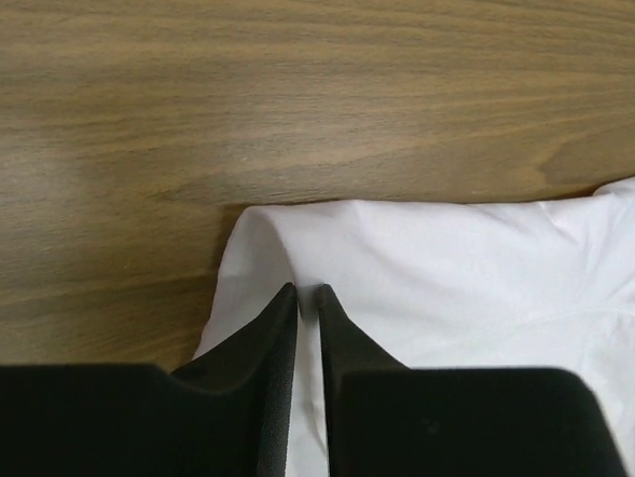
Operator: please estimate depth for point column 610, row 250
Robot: 24.6 centimetres
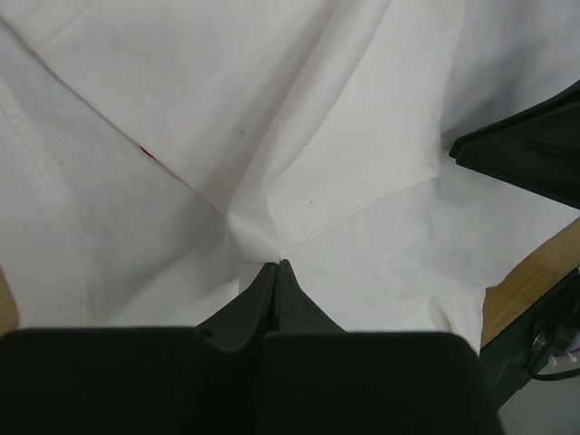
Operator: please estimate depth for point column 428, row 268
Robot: 27.2 centimetres
